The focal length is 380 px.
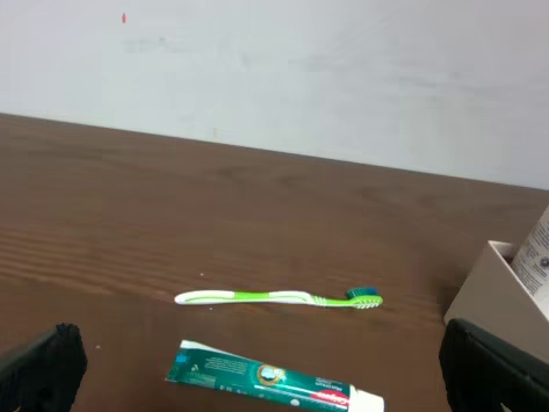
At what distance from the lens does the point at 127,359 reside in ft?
0.860

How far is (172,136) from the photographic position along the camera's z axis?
1.967ft

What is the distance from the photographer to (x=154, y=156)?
536mm

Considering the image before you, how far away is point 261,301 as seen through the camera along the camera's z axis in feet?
1.090

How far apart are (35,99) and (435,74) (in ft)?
1.984

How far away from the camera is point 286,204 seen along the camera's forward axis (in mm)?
482

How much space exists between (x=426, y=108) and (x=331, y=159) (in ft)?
0.525

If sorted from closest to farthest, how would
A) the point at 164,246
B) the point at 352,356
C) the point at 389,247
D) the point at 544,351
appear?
the point at 544,351 → the point at 352,356 → the point at 164,246 → the point at 389,247

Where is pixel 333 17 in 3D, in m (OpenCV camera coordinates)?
(0.079, -0.253, 0.512)

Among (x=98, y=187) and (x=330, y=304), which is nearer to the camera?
(x=330, y=304)

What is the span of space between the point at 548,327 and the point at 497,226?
32.1 cm

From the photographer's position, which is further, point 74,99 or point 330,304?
point 74,99

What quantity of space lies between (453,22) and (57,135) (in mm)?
581

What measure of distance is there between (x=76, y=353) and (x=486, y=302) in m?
0.298

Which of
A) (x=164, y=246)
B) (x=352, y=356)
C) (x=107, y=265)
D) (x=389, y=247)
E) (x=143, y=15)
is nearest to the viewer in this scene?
(x=352, y=356)

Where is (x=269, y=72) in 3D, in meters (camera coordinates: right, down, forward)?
(-0.008, -0.194, 0.549)

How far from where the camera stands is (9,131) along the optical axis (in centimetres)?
52.8

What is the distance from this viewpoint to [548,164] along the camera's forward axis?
0.634 m

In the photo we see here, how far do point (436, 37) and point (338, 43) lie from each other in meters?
0.134

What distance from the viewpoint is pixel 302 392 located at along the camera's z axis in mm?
248

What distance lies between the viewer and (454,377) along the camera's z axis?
0.298ft

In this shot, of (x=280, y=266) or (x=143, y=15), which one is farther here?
(x=143, y=15)

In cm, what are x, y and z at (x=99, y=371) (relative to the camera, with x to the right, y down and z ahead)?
(-12.1, 11.4, 25.1)
